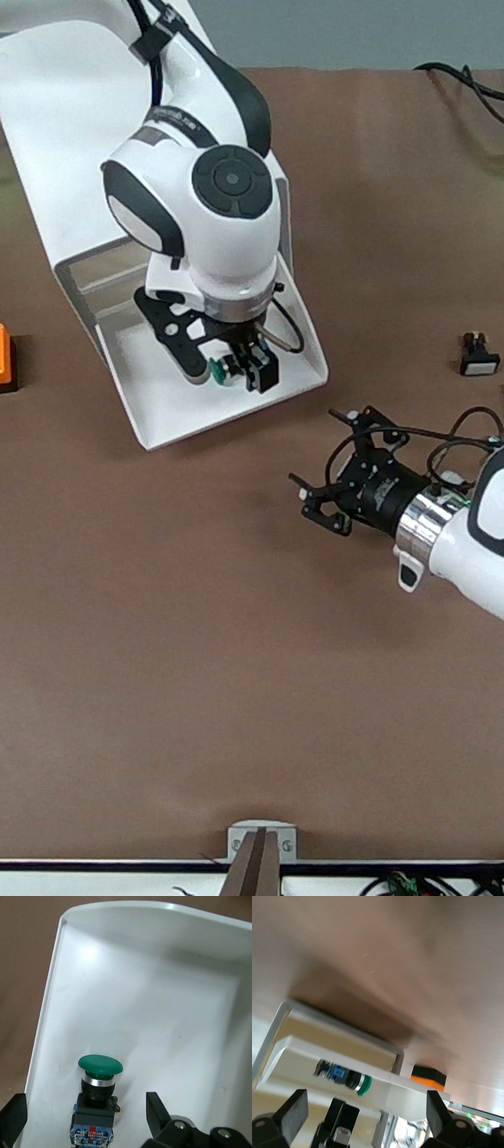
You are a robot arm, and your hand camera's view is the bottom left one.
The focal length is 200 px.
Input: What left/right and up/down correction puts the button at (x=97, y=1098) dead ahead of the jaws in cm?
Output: Right: 0.9 cm / down: 0.1 cm.
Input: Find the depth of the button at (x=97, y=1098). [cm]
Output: 16.2 cm.
